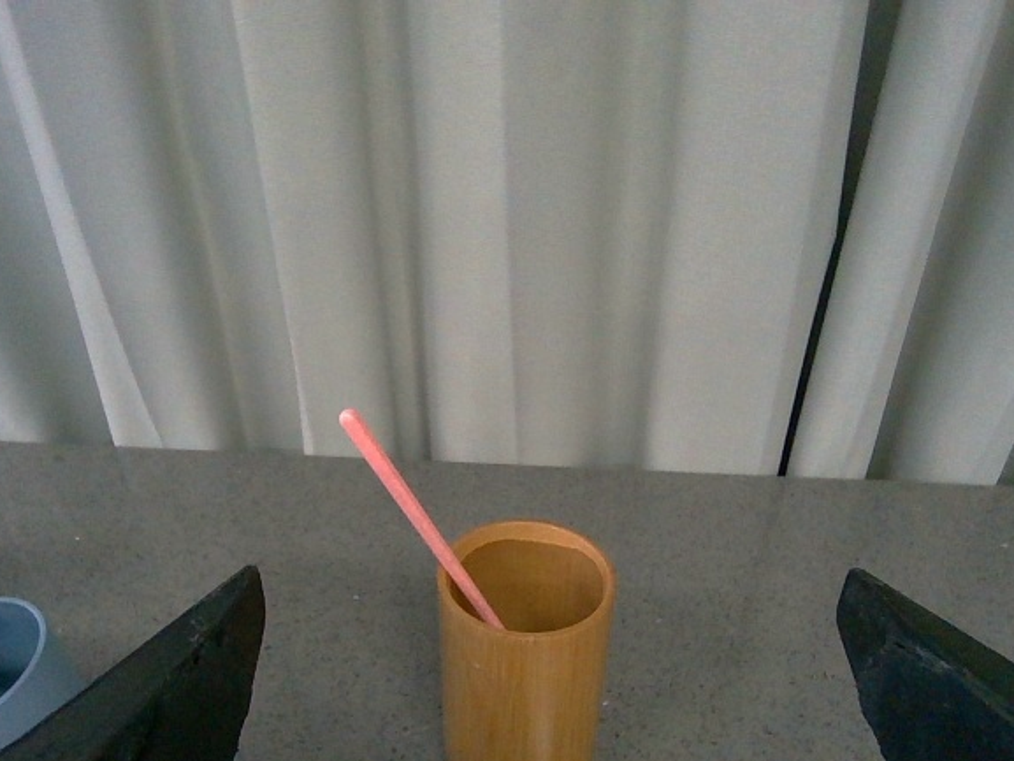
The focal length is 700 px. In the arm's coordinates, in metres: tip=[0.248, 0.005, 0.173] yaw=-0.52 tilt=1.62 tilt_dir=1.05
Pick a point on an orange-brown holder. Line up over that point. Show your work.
Orange-brown holder: at (526, 679)
Going straight down, the gripper lands: below the image
Gap right in the image ≈ 0.005 m
Gap up in the image ≈ 0.140 m
Image right, in the arm's axes = (cos(yaw), sin(yaw)) = (cos(-0.52), sin(-0.52)) = (0.868, -0.497)
Image up, in the arm's axes = (-sin(yaw), cos(yaw)) = (0.497, 0.868)
Move = gap right * image right + gap up * image up = 0.005 * (0.868, -0.497) + 0.140 * (0.497, 0.868) = (0.074, 0.119) m
Target = tip + move = (0.248, 0.005) + (0.074, 0.119) = (0.322, 0.124) m
Distance to move = sqrt(0.074^2 + 0.119^2) = 0.140 m
Lined up before the move (within 0.02 m)? 0.140 >= 0.02, so no
